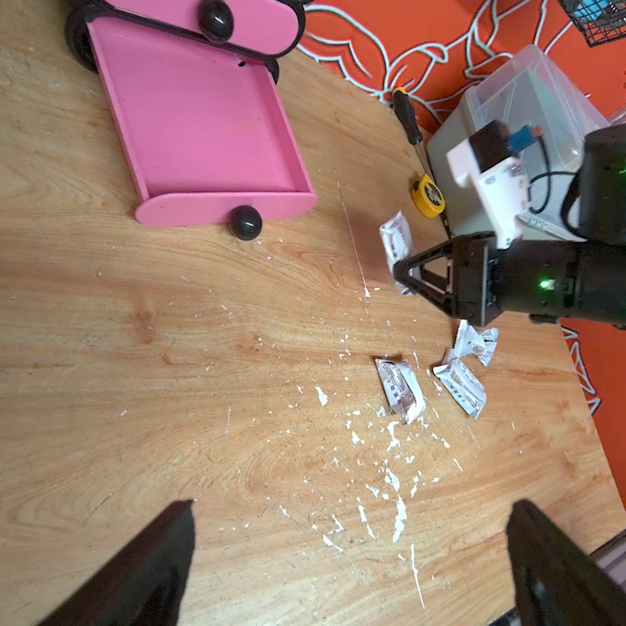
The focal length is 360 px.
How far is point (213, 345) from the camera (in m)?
0.304
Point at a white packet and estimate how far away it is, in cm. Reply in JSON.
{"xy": [407, 401], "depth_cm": 38.3}
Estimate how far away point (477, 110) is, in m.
0.577
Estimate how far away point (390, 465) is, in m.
0.373
